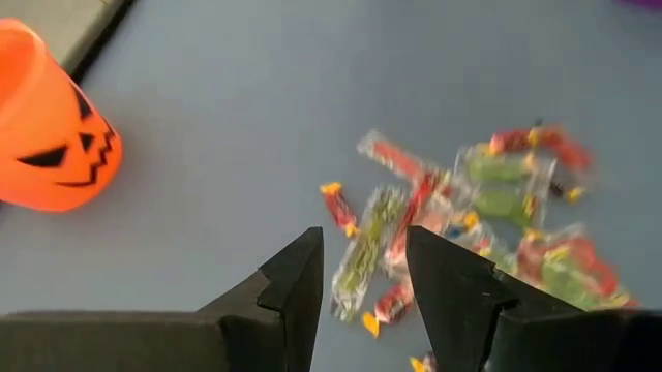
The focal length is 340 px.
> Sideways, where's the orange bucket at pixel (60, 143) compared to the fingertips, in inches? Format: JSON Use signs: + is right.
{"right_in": -9.5}
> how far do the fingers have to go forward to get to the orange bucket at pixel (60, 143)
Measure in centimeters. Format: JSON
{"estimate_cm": 18.0}
